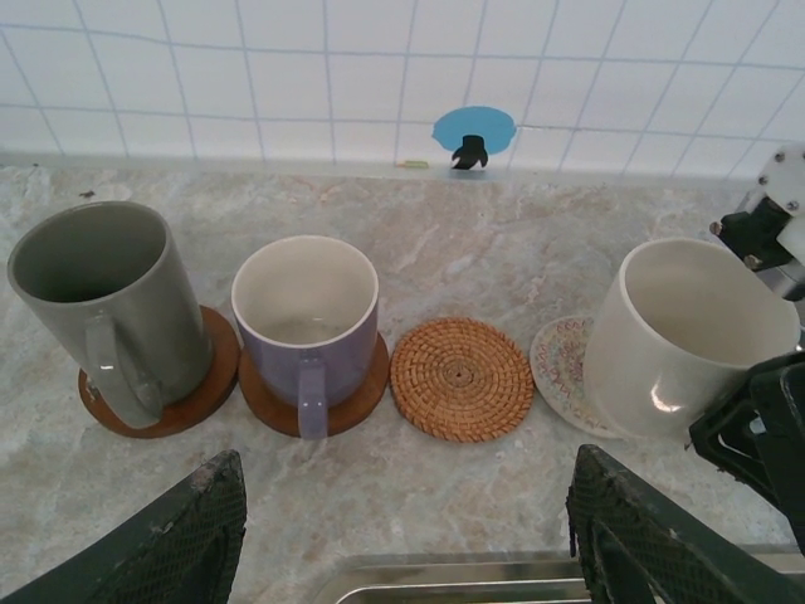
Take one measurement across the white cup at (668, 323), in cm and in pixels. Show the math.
Actual size ≈ 7.4 cm
Endpoints: (621, 263), (723, 394)
Apparent size = √((723 - 621)² + (394 - 263)²) = 166 px
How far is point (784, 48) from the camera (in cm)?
47.7
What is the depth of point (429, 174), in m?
0.560
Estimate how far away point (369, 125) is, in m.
0.531
